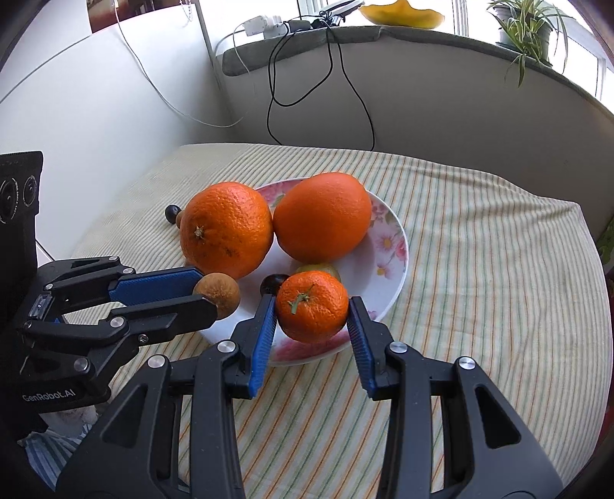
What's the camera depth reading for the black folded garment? Not in frame
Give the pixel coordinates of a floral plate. 392,246
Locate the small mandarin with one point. 312,304
